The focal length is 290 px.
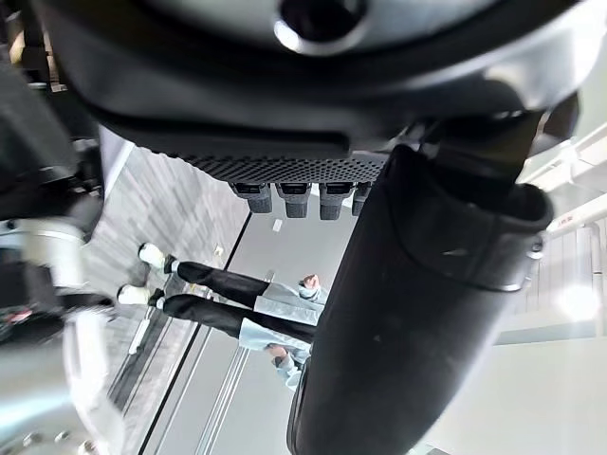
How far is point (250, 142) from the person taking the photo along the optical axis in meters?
0.06

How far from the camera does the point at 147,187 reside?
1283mm

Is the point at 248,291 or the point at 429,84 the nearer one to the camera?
the point at 429,84

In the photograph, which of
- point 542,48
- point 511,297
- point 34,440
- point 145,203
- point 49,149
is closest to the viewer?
point 542,48

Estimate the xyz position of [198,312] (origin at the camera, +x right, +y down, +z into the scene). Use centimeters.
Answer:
(-56.6, 35.3, 137.4)

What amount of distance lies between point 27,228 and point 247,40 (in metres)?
0.29

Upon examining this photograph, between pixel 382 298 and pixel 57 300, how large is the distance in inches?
10.62

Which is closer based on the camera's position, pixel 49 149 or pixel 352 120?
pixel 352 120

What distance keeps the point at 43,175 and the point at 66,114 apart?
104mm

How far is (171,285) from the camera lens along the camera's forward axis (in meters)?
1.50

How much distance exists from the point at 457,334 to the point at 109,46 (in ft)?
0.28

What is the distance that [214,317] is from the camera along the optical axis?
1.38 m

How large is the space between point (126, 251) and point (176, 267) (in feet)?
0.80

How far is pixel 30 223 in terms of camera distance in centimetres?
23.3

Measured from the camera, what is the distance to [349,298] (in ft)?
0.23

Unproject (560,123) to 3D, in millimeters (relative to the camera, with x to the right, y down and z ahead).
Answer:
(46, -22, 54)

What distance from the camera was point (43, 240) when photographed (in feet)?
0.77

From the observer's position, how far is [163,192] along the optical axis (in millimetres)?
1400

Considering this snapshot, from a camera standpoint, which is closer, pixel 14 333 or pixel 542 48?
pixel 542 48

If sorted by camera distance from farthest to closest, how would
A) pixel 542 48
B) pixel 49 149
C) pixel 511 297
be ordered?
pixel 49 149 > pixel 511 297 > pixel 542 48

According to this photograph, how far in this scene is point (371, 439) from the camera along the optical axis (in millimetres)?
81

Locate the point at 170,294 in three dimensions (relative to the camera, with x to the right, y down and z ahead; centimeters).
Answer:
(-76.7, 29.1, 150.1)

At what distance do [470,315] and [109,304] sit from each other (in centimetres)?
31.4
